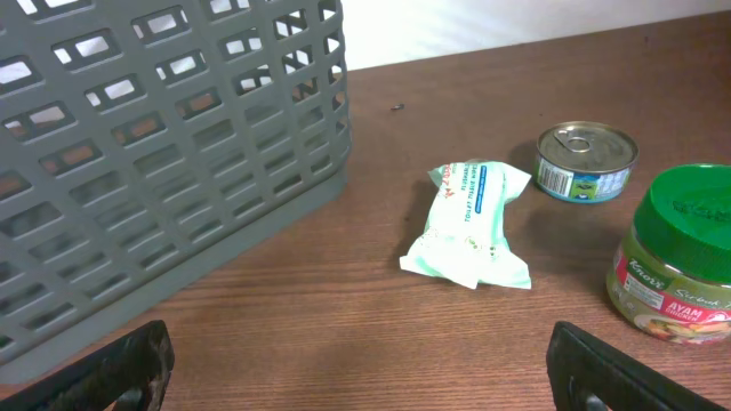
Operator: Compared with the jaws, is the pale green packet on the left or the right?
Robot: right
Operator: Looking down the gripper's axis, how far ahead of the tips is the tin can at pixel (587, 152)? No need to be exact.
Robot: ~23 centimetres
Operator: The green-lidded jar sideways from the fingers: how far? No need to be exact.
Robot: 15 centimetres right
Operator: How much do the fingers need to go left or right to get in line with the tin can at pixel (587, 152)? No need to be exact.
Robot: 19 centimetres right
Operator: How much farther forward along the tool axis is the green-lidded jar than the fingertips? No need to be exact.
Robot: ~8 centimetres
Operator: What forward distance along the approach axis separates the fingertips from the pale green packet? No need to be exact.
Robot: ~14 centimetres
